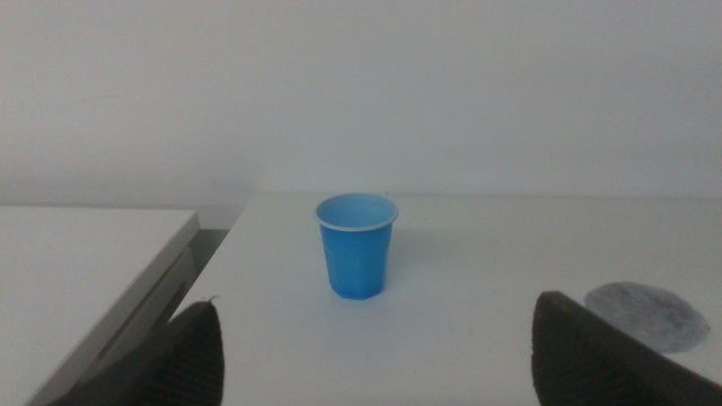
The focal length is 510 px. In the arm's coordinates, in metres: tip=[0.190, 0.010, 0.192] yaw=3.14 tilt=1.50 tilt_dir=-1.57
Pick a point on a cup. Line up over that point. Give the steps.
Cup: at (357, 214)
Spot straight below the gripper: below the picture
Offset right in the picture: about -0.008 m
Offset up in the picture: about 0.314 m
Picture right, in the arm's axes = (cos(yaw), sin(yaw)) = (cos(3.14), sin(3.14)) = (-1.000, 0.002)
Picture up, in the arm's axes = (-sin(yaw), cos(yaw)) = (-0.002, -1.000)
Move = offset right * picture right + offset up * picture up = -0.008 * (-1.000, 0.002) + 0.314 * (-0.002, -1.000) = (0.007, -0.314) m
New position = tip + move = (0.190, 0.010) + (0.007, -0.314) = (0.197, -0.304) m
Length of the move = sqrt(0.007^2 + (-0.314)^2) = 0.314 m
Already lined up (within 0.02 m)? 0.314 >= 0.02, so no
